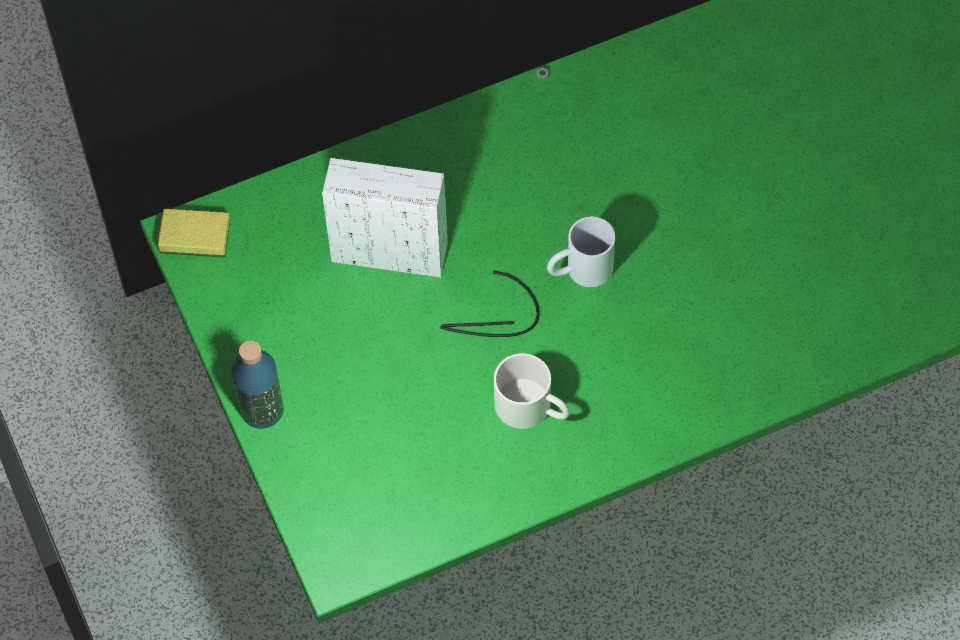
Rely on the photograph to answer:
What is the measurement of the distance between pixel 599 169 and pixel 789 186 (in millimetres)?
285

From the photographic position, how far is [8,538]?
4.52 m

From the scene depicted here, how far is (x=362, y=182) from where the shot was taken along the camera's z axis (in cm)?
366.5

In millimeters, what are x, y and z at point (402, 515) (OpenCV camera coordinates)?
(-109, 274, 3642)

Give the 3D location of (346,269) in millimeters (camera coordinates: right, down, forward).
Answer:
(-197, -74, 3829)

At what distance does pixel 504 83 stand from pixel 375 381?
54.2 cm

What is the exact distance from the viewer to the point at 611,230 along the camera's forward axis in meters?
3.75

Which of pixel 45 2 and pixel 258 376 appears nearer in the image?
pixel 258 376

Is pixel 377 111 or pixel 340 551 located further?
pixel 377 111

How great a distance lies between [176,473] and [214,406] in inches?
5.68

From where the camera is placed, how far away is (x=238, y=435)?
3705 millimetres

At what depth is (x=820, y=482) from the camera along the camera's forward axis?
179.05 inches

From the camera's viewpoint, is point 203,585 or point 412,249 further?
point 203,585

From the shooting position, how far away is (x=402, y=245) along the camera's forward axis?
147.79 inches

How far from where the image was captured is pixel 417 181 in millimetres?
3664

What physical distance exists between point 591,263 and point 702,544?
2.997ft

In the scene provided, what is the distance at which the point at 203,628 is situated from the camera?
4439 millimetres
